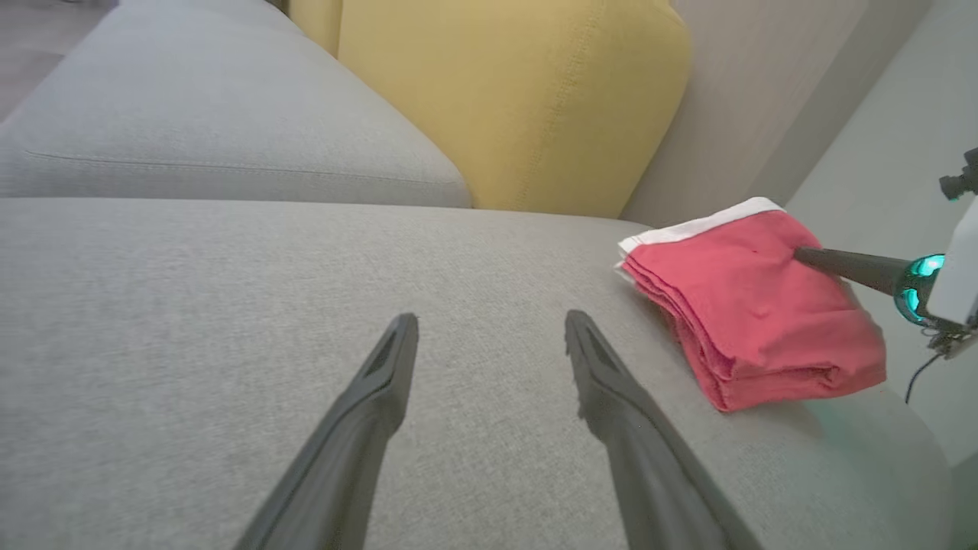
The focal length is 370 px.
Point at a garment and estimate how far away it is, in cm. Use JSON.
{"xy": [775, 331], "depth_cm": 25.6}
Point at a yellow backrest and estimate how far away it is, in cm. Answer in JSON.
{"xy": [538, 82], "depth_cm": 54.4}
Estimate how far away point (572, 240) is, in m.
0.419
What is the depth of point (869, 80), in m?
0.613
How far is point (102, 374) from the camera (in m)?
0.140
